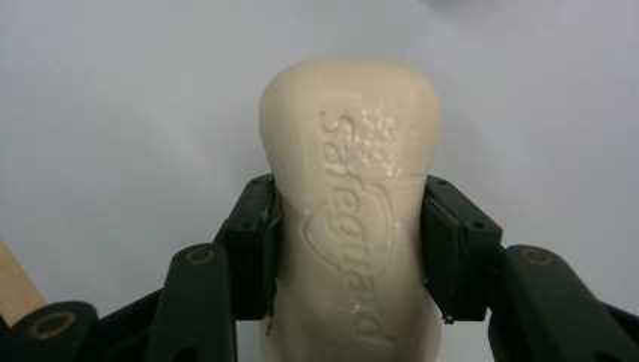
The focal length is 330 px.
Which lies at a shorter distance from the camera: the spot at pixel (x=379, y=46) or the spot at pixel (x=492, y=239)?
(1) the spot at pixel (x=379, y=46) (2) the spot at pixel (x=492, y=239)
(2) the spot at pixel (x=492, y=239)
What depth would a depth sensor at the camera report for the spot at pixel (x=32, y=136)?
(1) 13.8 inches (2) 6.4 inches (3) 2.9 inches
(2) 6.4 inches
Would the spot at pixel (x=496, y=145) be more than 9.7 inches from the camera in this shot?
(1) No (2) Yes
(1) No
camera to the spot at pixel (x=94, y=91) distance pls
(1) 6.6 inches (2) 2.5 inches (3) 4.0 inches
(1) 6.6 inches
Is the spot at pixel (x=317, y=53) more distant from the camera than 3 inches?
(1) Yes (2) No
(1) Yes
